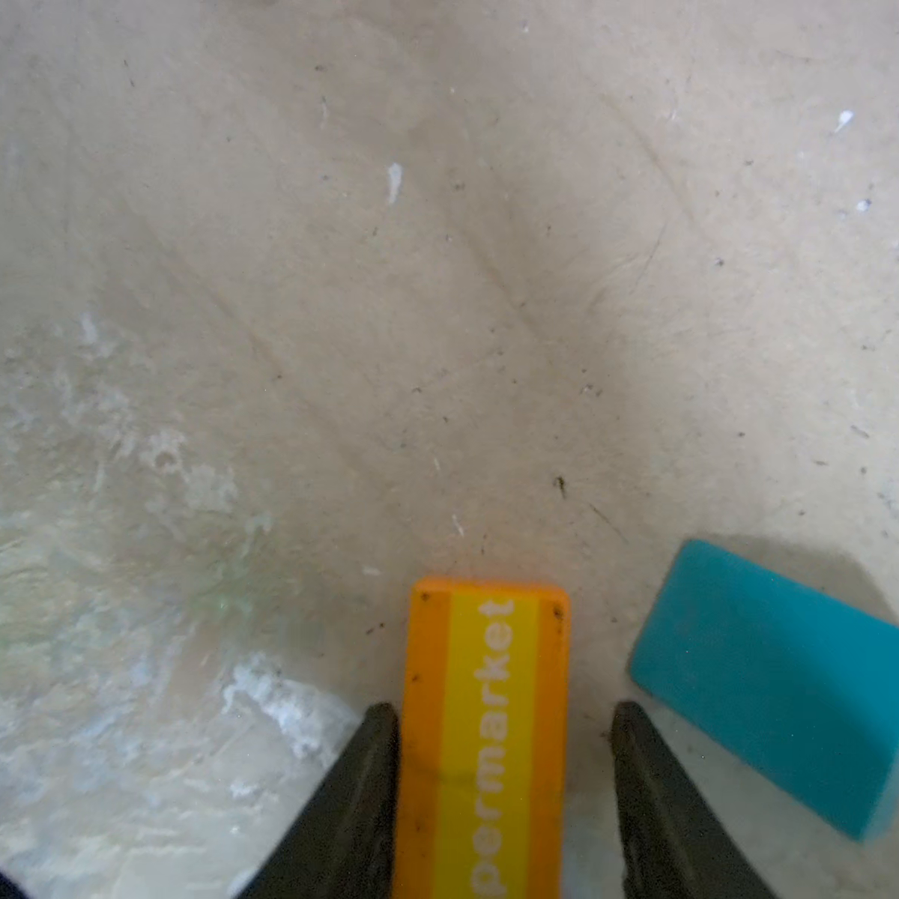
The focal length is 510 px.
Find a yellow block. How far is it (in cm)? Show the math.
Position in the image: (483, 709)
Edges: (402, 737), (564, 745)
Apparent span = √((564 − 402)² + (745 − 737)²) = 162 px
True span ≈ 2.6 cm
Distance = focal length × true span / apparent span = 510 × 2.6 / 162 = 8.2 cm
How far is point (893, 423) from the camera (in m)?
0.109
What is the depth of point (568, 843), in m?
0.098
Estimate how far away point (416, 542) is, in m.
0.103
